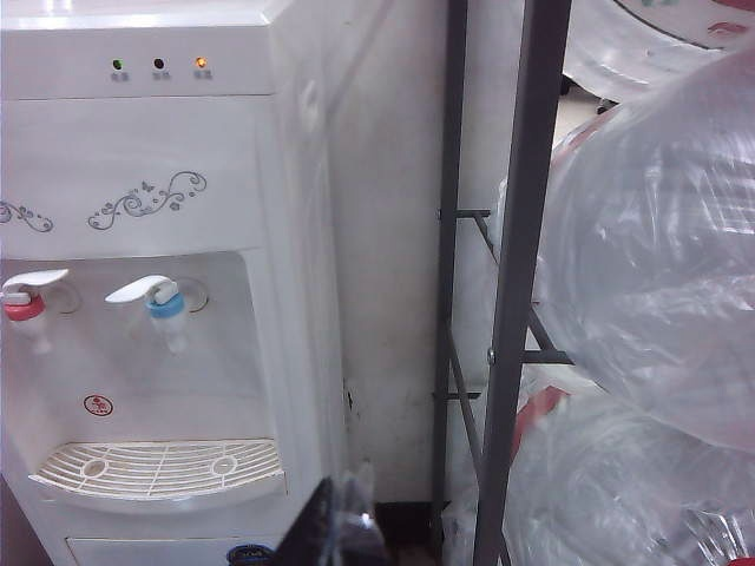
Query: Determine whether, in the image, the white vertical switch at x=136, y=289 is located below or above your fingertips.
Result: above
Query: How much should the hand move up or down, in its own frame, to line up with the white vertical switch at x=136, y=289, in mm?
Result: down 112 mm
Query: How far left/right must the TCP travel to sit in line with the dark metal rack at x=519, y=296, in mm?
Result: right 93 mm
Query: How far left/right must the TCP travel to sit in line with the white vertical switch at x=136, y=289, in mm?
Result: left 163 mm
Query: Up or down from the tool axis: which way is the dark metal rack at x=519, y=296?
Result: down
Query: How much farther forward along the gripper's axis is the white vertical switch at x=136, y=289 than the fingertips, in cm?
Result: 24.0 cm
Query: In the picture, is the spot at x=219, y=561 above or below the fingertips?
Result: below
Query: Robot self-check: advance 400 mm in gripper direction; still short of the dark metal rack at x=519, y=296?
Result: no
